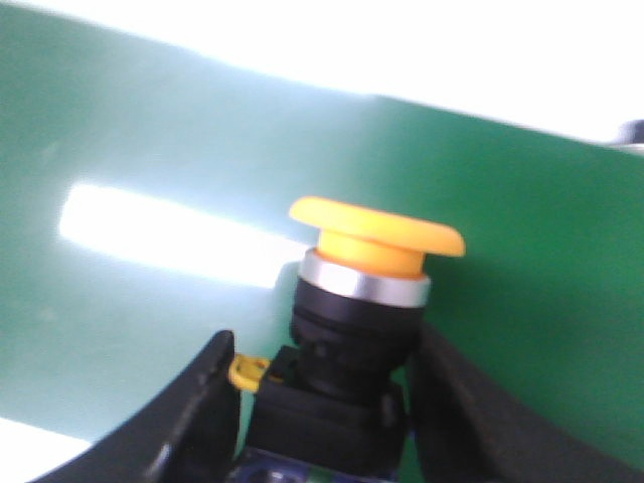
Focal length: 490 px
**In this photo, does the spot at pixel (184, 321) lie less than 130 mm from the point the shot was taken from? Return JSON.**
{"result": false}

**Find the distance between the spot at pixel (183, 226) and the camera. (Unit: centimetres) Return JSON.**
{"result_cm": 17.9}

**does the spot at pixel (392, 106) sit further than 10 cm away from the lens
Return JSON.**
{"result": true}

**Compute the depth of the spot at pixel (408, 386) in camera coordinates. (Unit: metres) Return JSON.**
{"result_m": 0.086}

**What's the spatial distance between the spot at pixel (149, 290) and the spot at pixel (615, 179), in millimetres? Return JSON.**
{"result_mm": 173}

